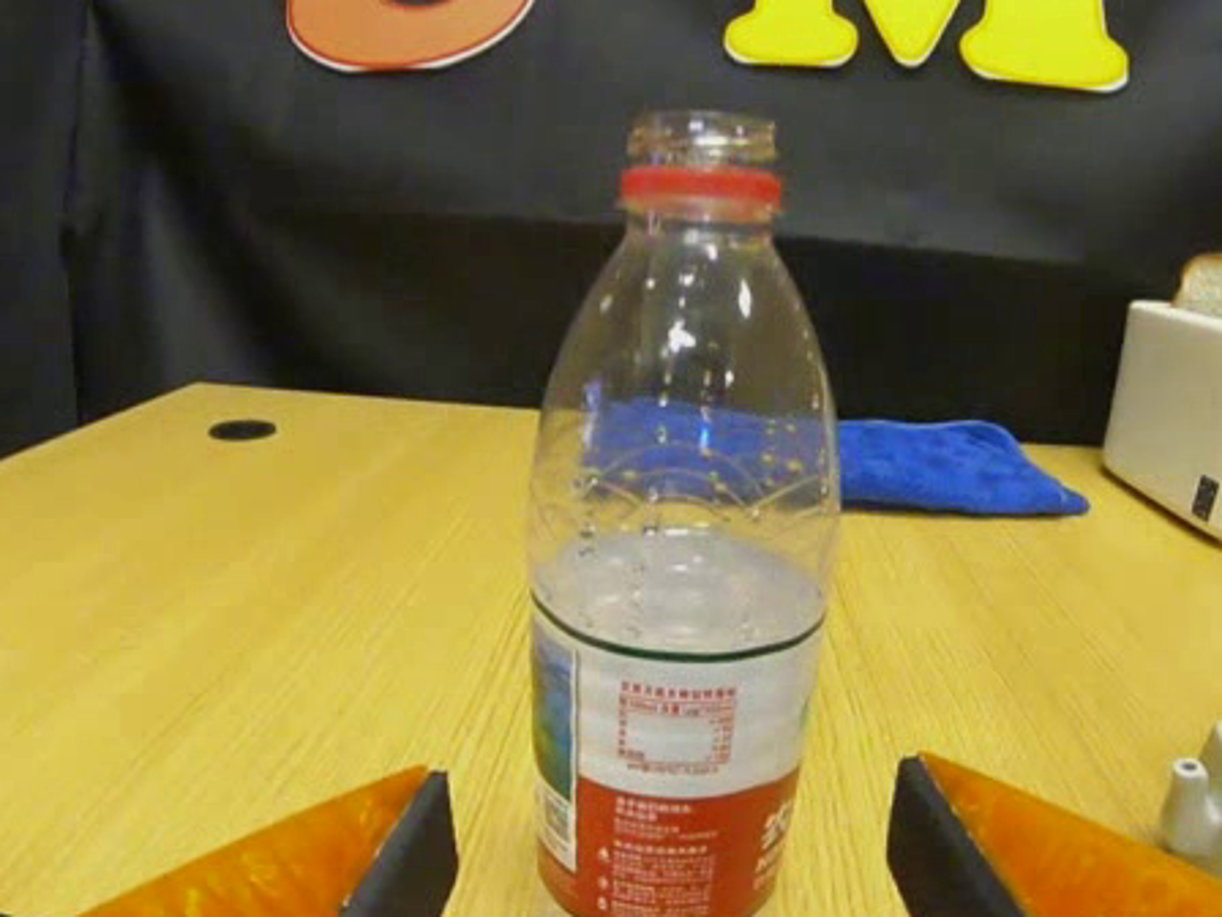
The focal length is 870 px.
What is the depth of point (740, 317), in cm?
13.7
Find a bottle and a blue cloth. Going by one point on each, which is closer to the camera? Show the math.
Bottle: at (680, 468), depth ≈ 13.5 cm
Blue cloth: at (923, 468), depth ≈ 54.7 cm
Comparison: 13.5 < 54.7
Answer: bottle
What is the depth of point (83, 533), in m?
0.39
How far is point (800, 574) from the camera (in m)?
0.14
